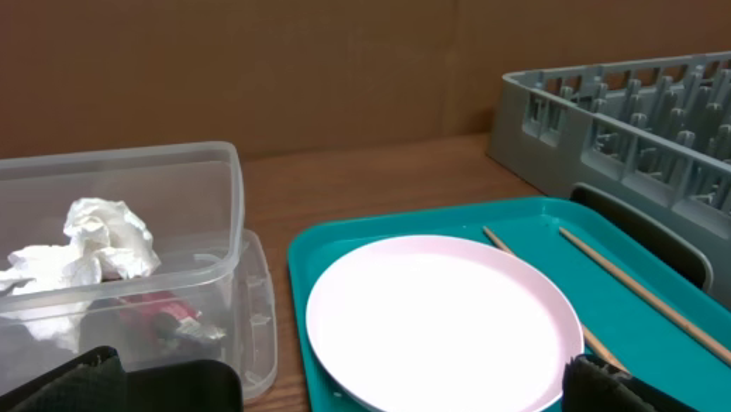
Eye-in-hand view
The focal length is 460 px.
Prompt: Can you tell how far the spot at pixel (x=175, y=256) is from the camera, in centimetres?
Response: It's 40 centimetres away.

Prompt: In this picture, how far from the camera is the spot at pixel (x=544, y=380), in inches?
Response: That's 11 inches.

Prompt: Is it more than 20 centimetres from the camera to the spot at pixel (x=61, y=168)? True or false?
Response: True

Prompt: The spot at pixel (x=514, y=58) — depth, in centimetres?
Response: Estimated at 65 centimetres.

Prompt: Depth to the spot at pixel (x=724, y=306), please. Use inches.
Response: 14 inches from the camera.

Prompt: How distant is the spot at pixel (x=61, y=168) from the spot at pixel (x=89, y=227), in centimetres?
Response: It comes to 9 centimetres.

